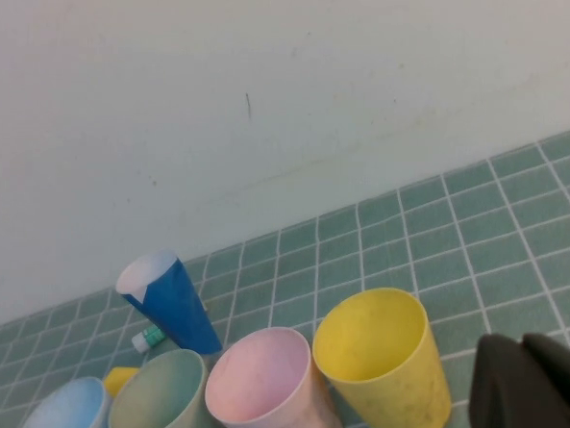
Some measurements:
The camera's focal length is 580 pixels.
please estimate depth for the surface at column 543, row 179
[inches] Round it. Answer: roughly 20 inches
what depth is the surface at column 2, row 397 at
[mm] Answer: roughly 658 millimeters
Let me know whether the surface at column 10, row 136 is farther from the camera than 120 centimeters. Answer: no
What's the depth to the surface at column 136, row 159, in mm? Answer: roughly 624 millimeters
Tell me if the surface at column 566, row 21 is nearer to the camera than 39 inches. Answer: yes
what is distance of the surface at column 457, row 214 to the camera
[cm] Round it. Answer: roughly 52 centimeters
